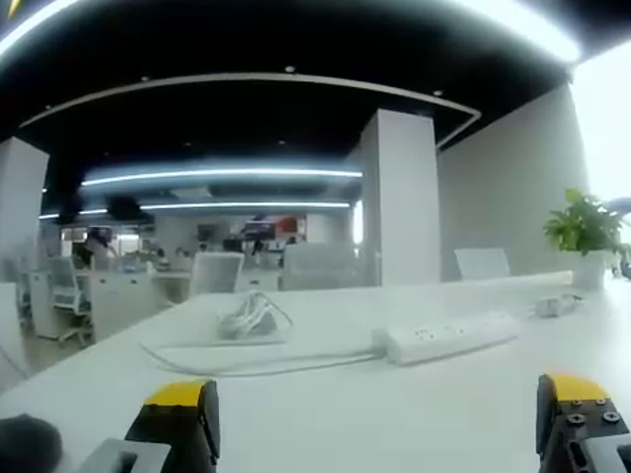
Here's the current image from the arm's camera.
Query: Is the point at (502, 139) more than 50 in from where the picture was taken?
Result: Yes
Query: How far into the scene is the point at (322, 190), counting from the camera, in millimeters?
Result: 4909 mm
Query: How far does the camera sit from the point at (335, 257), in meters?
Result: 1.349 m
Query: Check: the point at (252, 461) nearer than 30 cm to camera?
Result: Yes
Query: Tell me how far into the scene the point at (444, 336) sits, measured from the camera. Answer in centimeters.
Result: 31.3 cm
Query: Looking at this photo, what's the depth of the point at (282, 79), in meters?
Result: 2.573 m
